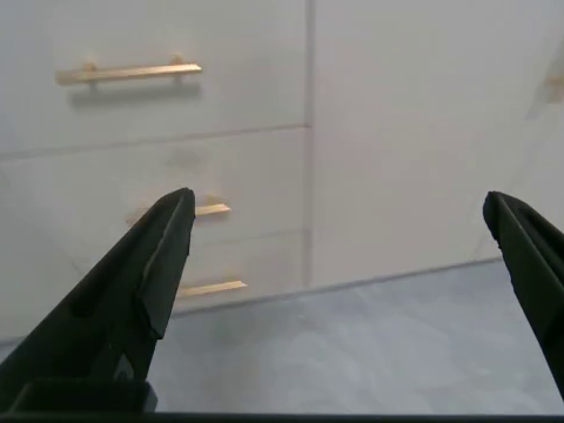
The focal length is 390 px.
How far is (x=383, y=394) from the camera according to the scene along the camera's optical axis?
32.32 inches

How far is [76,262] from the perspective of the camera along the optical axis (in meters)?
0.707

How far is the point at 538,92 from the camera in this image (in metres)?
0.608

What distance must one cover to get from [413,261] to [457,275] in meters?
0.148

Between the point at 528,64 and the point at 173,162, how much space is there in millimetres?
563

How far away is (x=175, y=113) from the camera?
0.526m

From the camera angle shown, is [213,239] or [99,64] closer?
[99,64]

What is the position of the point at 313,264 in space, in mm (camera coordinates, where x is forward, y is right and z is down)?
(870, 72, 121)

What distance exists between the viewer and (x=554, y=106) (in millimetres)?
637

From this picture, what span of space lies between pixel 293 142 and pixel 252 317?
524mm

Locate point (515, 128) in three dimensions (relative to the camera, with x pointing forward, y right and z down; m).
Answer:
(0.665, 0.424, -0.151)

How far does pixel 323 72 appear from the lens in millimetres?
522

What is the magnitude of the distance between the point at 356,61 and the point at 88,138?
1.219ft

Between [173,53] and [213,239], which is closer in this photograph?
[173,53]

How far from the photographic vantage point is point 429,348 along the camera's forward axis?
878 mm

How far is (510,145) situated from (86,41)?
702 millimetres

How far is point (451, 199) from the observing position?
31.08 inches

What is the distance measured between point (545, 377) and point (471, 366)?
0.547 feet

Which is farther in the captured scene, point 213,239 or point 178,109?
point 213,239

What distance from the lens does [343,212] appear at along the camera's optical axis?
2.461 ft

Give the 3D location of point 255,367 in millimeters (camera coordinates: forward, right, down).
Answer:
(881, -58, 353)
